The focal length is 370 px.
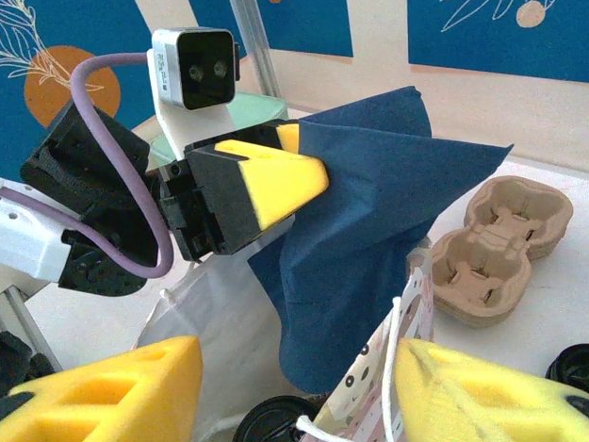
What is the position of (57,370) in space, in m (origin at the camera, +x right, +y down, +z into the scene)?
(-0.348, 0.221, 0.538)

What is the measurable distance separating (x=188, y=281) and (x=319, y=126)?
0.456ft

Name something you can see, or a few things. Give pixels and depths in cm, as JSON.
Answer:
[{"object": "black lid", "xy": [277, 425], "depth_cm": 29.5}, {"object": "cardboard cup carrier", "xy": [499, 246], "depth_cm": 42.8}]

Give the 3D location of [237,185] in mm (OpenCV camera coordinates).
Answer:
(-27, -17, 176)

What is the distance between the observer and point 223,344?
0.29 metres

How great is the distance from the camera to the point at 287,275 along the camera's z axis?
0.667 ft

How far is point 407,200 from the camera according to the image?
176mm

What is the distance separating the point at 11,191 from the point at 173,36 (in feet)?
0.58

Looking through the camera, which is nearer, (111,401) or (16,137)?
(111,401)

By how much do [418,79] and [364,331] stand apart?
0.59m

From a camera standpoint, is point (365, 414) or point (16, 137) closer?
point (365, 414)

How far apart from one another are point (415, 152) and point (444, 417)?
0.12 m

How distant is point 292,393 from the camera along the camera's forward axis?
1.329ft

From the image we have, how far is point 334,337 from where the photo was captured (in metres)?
0.23

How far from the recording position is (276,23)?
2.745ft

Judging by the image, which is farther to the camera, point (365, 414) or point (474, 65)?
point (474, 65)

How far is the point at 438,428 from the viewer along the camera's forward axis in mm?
69

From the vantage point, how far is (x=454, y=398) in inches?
2.49
